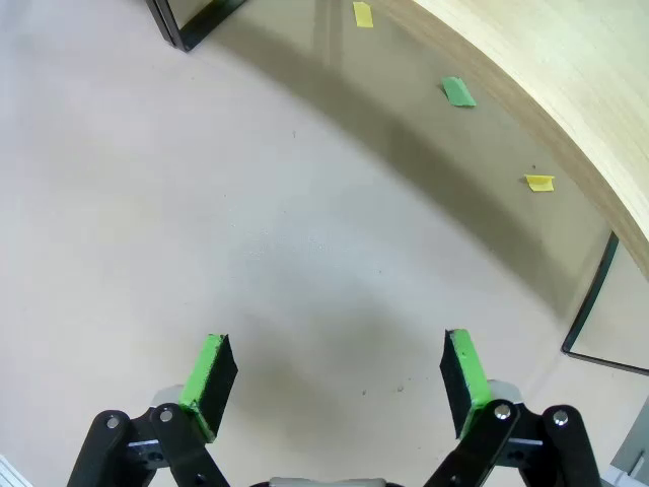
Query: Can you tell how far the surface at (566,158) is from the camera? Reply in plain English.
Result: 10.6 centimeters.
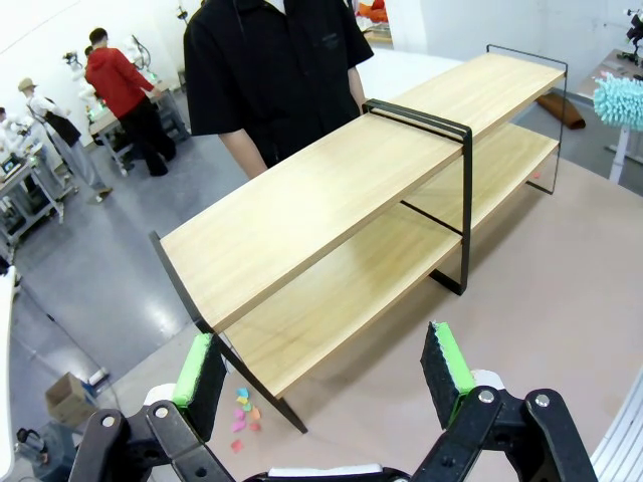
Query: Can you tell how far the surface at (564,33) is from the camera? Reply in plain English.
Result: 235.4 centimeters.
